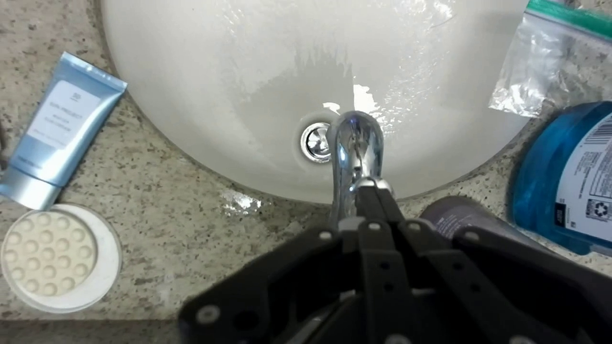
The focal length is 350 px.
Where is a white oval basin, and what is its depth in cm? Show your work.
Pixel: (243, 69)
Edge pixels: (136, 101), (487, 101)
Apparent size = 487 - 136 = 351 px
Physical size ≈ 30.9 cm
Depth = focal length * physical size / apparent size = 350 * 30.9 / 351 = 30.8 cm
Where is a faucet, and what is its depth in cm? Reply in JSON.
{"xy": [354, 132], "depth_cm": 22.9}
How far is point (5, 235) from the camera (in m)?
0.28
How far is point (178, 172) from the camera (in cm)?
29.3
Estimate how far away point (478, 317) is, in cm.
7.7
